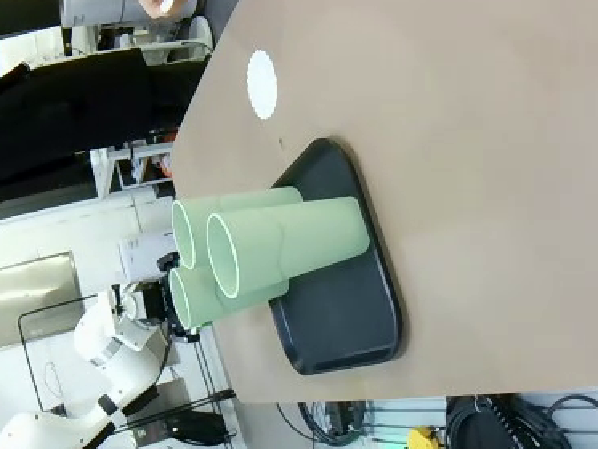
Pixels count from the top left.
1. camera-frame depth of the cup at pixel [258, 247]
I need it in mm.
546 mm
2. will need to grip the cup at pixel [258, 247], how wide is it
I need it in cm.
7.1 cm
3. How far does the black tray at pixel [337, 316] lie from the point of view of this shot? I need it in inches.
28.9 in
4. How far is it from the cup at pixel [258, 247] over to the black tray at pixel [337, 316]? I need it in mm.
213 mm
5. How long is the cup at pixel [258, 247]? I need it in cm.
16.7 cm
